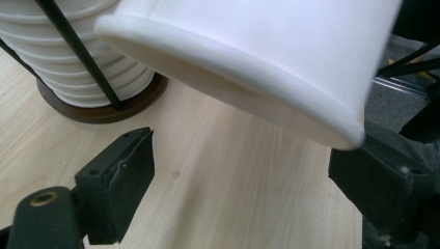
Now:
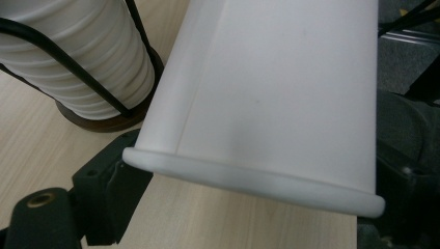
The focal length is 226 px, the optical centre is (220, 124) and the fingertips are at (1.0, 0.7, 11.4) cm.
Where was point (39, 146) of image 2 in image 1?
[5, 128]
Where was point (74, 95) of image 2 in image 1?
[58, 71]
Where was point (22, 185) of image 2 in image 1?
out of view
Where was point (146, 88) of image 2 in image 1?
[142, 83]
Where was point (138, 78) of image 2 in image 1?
[135, 69]
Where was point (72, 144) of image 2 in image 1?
[45, 131]
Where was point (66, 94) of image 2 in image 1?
[49, 68]
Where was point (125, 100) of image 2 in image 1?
[118, 88]
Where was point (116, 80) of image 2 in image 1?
[112, 62]
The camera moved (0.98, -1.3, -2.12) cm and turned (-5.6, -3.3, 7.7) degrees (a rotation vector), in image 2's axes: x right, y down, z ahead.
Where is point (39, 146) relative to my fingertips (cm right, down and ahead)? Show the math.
Match in image 1: (5, 128)
Lens distortion: small
With the camera's turn undone = (5, 128) rotated by (5.6, 3.3, -7.7) degrees = (30, 133)
Disparity in y = 133 - 146 = -13 px
Pixels from centre = 133 - 124 = 9 px
Depth = (focal length * move down - pixels from centre * move ahead) / disparity = (226 * (-1.3) - 9 * (-2.12)) / (-13) = (-293.8 - (-19.08)) / (-13) = -274.72 / (-13) = 21.1 cm
Right of the camera = (x - centre x) * depth / focal length = (39 - 220) * 21.1 / 226 = -16.9 cm
Down from the camera = (y - centre y) * depth / focal length = (146 - 124) * 21.1 / 226 = 2.1 cm
From the fingertips = (right, down, depth) - fingertips = (-16.9, 2.1, 21.1) - (1.0, 0.7, 11.4) = (-17.9, 1.4, 9.7) cm
Between the fingers? no
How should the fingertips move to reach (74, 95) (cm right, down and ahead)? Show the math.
Match in image 1: (58, 71)
Lens distortion: small
With the camera's turn undone = (58, 71) rotated by (5.6, 3.3, -7.7) degrees = (67, 71)
Disparity in y = 71 - 95 = -24 px
Pixels from centre = 71 - 124 = -53 px
Depth = (focal length * move down - pixels from centre * move ahead) / disparity = (226 * (-1.3) - (-53) * (-2.12)) / (-24) = (-293.8 - 112.36) / (-24) = -406.16 / (-24) = 16.9 cm
Right of the camera = (x - centre x) * depth / focal length = (74 - 220) * 16.9 / 226 = -10.9 cm
Down from the camera = (y - centre y) * depth / focal length = (95 - 124) * 16.9 / 226 = -2.2 cm
From the fingertips = (right, down, depth) - fingertips = (-10.9, -2.2, 16.9) - (1.0, 0.7, 11.4) = (-11.9, -2.9, 5.5) cm
Between the fingers? no
